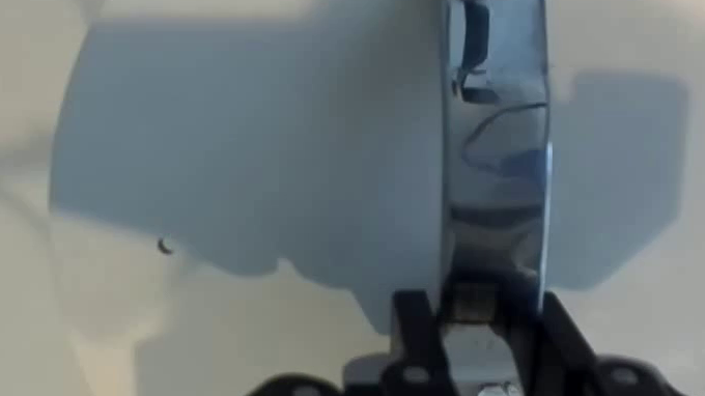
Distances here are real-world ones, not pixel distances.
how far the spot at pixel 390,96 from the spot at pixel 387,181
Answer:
2.0 centimetres
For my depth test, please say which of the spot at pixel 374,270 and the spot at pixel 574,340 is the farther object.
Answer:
the spot at pixel 374,270
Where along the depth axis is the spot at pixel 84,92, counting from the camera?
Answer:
18.0 centimetres
